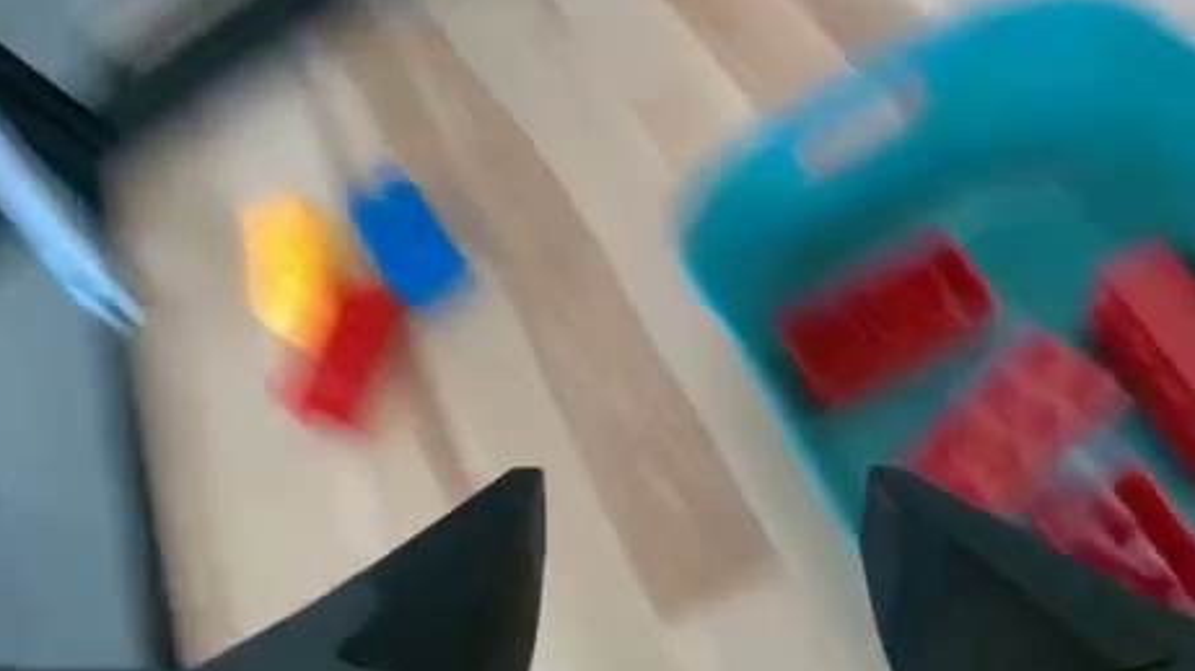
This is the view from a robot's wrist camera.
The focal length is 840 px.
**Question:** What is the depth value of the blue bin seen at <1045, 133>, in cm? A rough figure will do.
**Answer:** 28 centimeters.

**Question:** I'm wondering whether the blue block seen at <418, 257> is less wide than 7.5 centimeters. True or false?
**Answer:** True.

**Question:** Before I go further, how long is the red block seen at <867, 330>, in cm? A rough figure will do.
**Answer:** 7 centimeters.

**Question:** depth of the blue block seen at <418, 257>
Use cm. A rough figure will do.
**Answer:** 36 centimeters.

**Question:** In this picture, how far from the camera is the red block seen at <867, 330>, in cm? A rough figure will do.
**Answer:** 28 centimeters.

